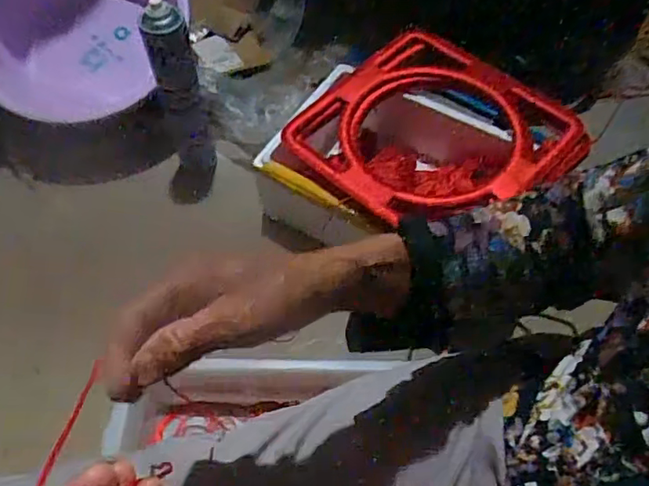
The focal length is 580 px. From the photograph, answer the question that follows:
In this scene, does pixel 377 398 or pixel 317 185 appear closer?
pixel 377 398

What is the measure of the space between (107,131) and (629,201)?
34.93 inches

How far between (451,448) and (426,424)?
0.087 ft

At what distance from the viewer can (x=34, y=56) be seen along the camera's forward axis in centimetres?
113.3

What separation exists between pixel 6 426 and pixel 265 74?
75.9 centimetres

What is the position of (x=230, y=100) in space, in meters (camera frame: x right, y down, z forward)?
(-0.172, -0.262, 1.068)

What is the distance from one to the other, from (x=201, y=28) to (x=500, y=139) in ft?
2.11

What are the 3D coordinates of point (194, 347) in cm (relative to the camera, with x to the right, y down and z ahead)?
(-7.0, 5.6, 31.2)

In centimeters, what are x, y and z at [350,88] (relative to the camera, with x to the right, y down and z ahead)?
(4.3, -25.0, 94.1)

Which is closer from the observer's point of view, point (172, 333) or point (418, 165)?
point (172, 333)

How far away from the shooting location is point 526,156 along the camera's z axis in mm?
854

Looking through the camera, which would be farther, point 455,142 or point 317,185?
point 455,142

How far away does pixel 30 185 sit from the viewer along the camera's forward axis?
1.00 meters

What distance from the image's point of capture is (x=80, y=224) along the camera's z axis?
3.408 feet

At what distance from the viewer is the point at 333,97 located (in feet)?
3.06

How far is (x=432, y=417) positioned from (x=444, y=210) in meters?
0.40

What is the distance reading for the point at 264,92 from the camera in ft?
3.58

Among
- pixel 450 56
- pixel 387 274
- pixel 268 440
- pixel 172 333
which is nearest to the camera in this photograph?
pixel 172 333

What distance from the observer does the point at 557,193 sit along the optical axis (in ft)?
1.30

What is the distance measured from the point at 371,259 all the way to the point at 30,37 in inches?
40.01

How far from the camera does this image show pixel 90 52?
45.69 inches

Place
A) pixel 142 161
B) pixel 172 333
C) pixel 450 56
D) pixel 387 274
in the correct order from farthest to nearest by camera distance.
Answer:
pixel 142 161 > pixel 450 56 > pixel 387 274 > pixel 172 333

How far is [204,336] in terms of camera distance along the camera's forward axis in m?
0.31
